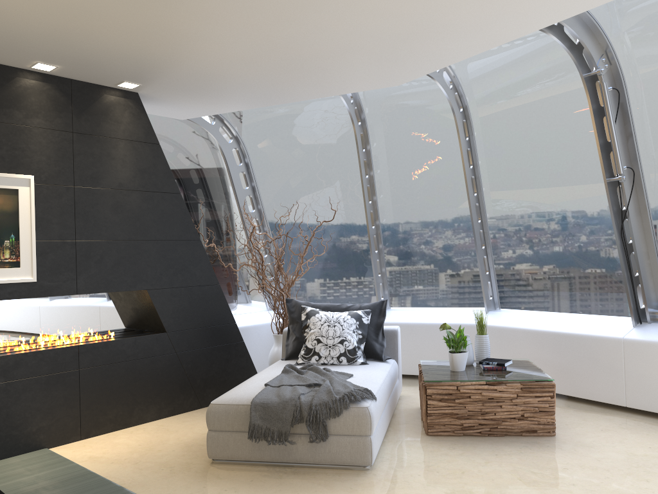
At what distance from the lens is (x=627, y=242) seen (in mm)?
5045

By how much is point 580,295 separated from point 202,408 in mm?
3811

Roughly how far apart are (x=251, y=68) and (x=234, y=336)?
104 inches

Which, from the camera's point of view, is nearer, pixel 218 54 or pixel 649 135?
pixel 218 54

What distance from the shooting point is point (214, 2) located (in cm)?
334

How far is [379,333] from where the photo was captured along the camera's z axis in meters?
5.23

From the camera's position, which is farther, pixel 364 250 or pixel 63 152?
pixel 364 250

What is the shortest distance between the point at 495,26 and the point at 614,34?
4.26ft

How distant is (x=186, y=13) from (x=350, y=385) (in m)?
2.68

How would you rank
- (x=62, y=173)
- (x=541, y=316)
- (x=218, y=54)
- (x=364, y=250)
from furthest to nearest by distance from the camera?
(x=364, y=250) → (x=541, y=316) → (x=62, y=173) → (x=218, y=54)

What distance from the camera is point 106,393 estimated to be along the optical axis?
4.72 metres

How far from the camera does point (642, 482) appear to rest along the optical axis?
132 inches

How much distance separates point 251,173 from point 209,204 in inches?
28.7

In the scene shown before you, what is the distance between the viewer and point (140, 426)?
4870 mm

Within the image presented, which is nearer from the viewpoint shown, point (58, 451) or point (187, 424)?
point (58, 451)

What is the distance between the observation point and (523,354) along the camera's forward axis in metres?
5.58

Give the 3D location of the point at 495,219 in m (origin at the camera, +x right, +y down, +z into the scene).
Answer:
(1.79, -0.30, 6.10)

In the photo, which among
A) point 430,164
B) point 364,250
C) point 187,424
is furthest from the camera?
point 364,250

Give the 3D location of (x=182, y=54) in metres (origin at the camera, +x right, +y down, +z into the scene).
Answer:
(-1.07, -1.40, 4.15)

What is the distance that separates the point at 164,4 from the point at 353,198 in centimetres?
371

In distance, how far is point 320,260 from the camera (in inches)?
281

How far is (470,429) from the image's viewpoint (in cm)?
431

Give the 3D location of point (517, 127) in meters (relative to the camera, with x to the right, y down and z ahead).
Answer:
(1.84, -1.16, 5.56)
